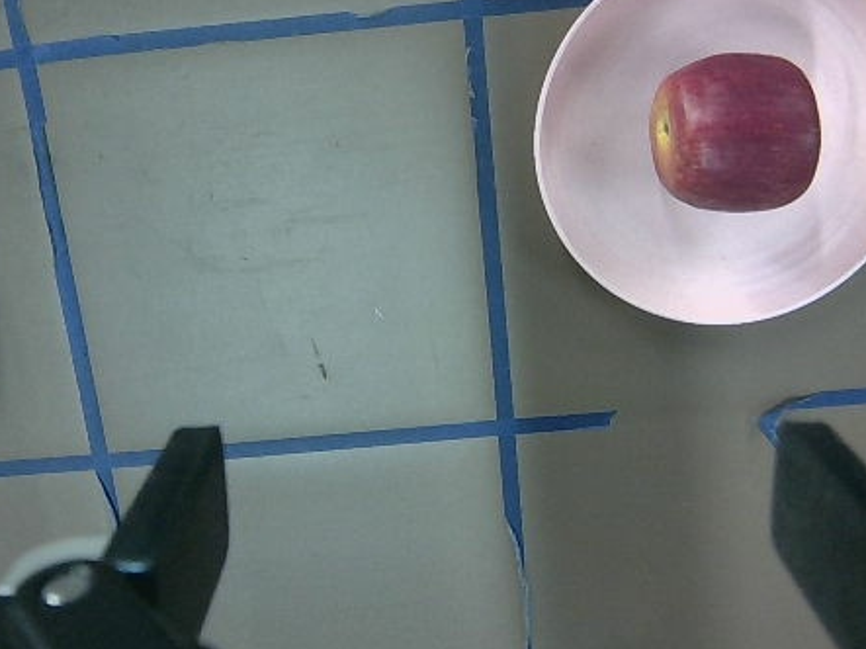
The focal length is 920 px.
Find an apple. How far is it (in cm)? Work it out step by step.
Location: (737, 131)
Edges: (651, 132), (820, 132)
Apparent span = 820 - 651 = 169 px
Physical span: about 7.5 cm
Distance from the camera = focal length * physical span / apparent span = 920 * 7.5 / 169 = 40.8 cm
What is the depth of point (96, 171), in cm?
49.4
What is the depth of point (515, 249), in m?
0.501
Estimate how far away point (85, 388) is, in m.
0.523
